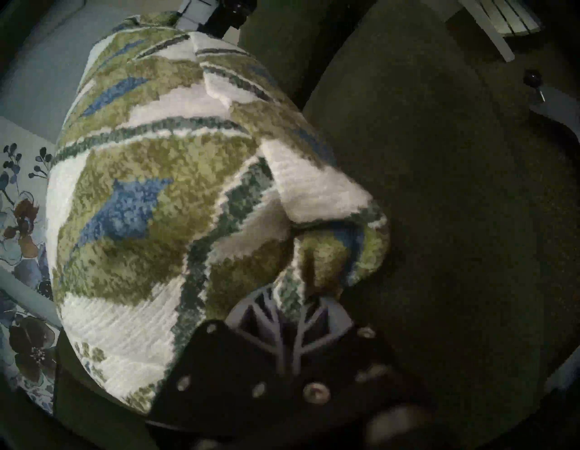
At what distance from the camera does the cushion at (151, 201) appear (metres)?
0.089
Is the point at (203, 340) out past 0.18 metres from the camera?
Nope.
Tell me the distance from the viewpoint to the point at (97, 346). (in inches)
3.7
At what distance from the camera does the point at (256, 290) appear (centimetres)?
10.9
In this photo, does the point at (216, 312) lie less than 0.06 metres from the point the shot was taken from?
Nope.
